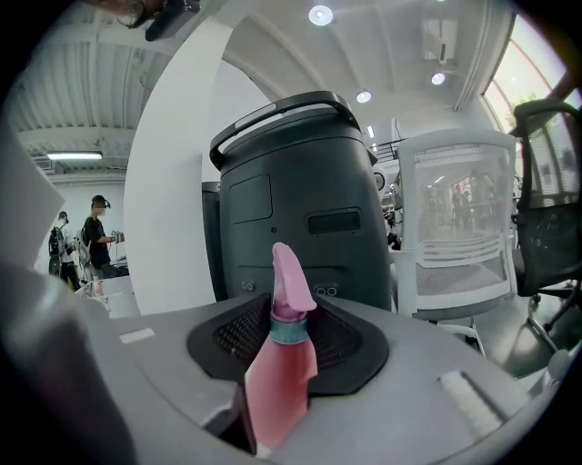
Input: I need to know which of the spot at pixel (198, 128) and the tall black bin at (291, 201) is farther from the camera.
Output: I'd go with the spot at pixel (198, 128).
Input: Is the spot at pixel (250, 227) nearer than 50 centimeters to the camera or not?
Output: yes
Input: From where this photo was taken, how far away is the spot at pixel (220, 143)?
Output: Depth: 34.8 centimeters.
